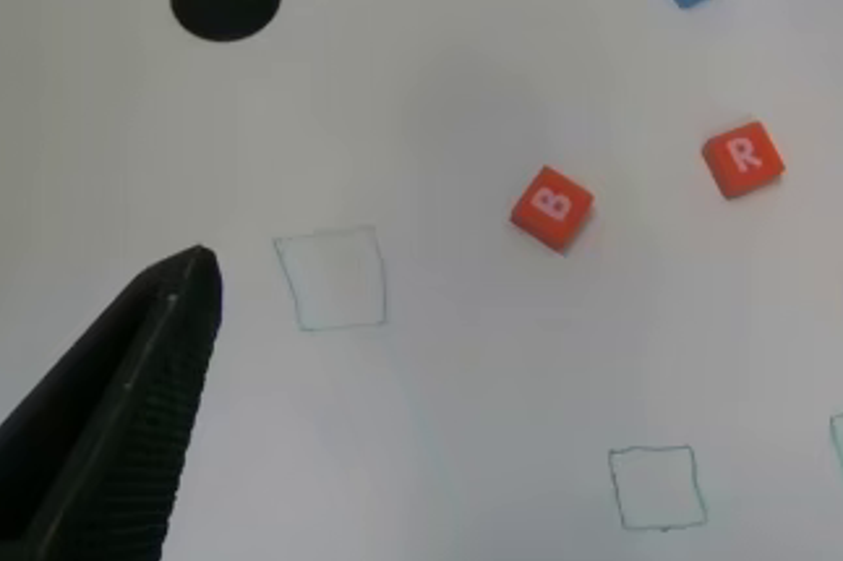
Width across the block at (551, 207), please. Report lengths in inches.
about 1.3 in

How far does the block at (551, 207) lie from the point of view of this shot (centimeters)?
about 41.2 cm

